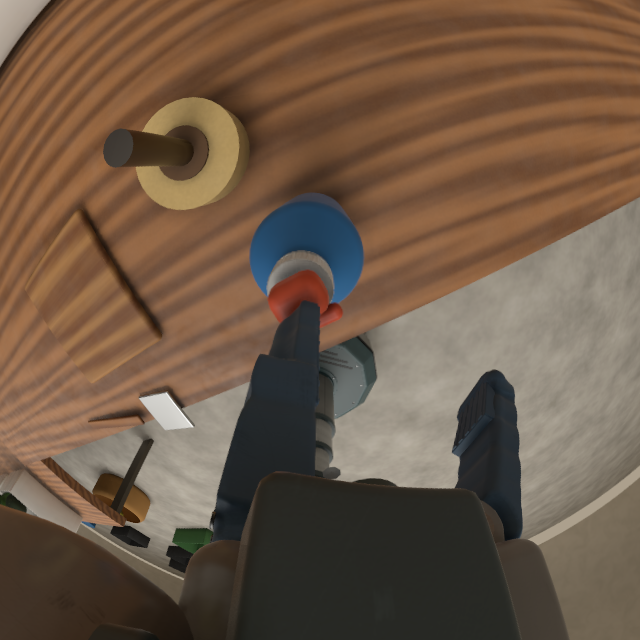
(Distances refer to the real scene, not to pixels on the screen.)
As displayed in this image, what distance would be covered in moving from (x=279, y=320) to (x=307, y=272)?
0.094ft

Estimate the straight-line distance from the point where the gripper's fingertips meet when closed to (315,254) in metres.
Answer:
0.048

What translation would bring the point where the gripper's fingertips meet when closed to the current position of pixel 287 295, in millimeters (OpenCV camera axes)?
(-12, -18, -9)

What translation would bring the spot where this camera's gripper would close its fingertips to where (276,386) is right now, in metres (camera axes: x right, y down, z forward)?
(-0.009, 0.013, -0.069)

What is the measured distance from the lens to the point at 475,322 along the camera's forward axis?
1.251 meters

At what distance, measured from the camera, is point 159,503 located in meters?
2.220

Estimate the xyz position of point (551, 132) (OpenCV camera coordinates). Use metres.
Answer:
(0.342, -0.277, 0.271)

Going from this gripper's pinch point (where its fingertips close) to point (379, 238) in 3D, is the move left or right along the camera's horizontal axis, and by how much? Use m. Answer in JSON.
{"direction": "right", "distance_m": 0.081}

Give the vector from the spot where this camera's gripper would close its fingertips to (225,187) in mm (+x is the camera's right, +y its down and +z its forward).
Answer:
(-102, -155, 143)

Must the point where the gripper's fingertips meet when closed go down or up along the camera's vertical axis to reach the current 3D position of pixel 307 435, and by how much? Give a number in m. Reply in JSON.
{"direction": "down", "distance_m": 0.022}

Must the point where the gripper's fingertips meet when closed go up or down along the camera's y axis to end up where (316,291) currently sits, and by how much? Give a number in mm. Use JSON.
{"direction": "up", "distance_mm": 20}

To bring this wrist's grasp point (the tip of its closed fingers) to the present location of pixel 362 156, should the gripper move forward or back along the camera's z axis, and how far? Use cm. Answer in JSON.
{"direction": "forward", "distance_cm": 16.4}

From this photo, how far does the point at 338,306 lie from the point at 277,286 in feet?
0.111

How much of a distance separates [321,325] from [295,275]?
3.1 cm

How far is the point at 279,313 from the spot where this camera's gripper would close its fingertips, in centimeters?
2.0

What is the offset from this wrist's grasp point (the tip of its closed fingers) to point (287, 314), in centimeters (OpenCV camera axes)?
(-1.2, -0.9, -0.5)

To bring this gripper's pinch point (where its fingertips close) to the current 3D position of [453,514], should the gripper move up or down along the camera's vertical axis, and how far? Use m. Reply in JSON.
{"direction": "down", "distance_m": 0.018}

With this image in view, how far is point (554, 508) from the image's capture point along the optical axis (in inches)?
104.21

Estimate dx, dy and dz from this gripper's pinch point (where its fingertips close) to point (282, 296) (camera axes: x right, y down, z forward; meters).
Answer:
(-0.015, -0.018, -0.009)

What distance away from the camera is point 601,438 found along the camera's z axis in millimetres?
1872
